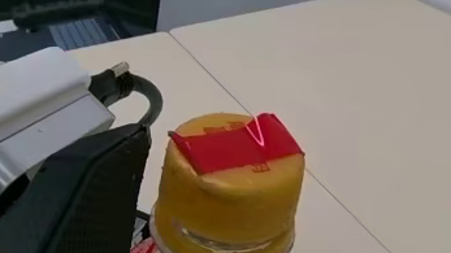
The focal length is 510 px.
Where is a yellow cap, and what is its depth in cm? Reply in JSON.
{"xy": [225, 221], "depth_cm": 9.0}
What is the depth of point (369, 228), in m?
0.372
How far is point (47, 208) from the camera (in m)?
0.066
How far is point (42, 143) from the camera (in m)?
0.117
